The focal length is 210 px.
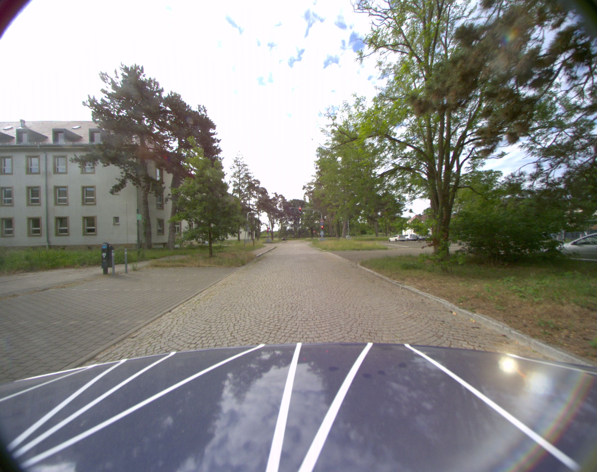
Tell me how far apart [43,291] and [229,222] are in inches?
344

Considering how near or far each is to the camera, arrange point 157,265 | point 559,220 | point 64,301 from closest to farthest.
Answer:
point 64,301
point 559,220
point 157,265

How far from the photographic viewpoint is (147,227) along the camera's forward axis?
21.3m

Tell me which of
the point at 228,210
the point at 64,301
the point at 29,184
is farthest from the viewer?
the point at 29,184

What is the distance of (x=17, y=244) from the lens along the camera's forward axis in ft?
77.3

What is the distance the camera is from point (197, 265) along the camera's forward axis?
38.3 feet

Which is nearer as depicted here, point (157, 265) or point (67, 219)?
point (157, 265)

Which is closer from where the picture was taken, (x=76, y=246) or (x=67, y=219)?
(x=76, y=246)

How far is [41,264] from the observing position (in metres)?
10.4

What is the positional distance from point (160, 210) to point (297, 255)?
70.7 feet

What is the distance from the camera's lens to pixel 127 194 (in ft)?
77.9

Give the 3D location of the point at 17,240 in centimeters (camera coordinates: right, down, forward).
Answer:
(-3171, 29, 2354)

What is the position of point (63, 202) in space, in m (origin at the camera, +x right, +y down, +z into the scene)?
(-27.94, -4.27, 24.84)

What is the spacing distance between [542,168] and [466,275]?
13.2ft

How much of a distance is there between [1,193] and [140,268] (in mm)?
27889

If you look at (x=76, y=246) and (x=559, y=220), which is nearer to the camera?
(x=559, y=220)

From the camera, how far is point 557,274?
22.3 ft

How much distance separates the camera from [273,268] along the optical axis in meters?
11.2

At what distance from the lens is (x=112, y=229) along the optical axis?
23.8 m

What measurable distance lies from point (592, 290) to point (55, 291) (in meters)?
14.6

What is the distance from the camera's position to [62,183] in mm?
23568

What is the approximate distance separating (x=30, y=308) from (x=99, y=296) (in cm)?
131

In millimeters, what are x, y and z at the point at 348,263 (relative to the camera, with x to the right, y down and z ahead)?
(3120, 1563, 13339)
